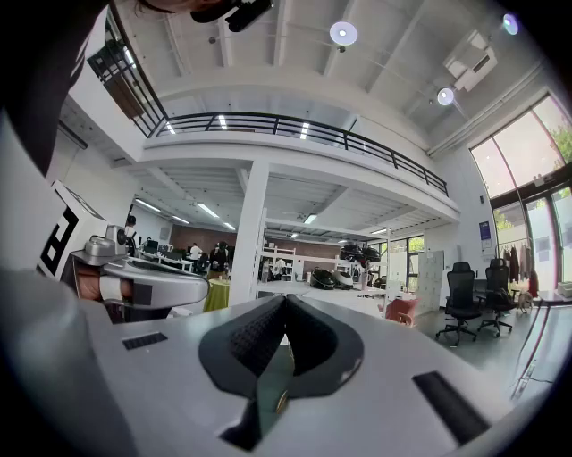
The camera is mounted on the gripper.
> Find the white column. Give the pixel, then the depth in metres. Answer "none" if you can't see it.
(249, 231), 1.6 m
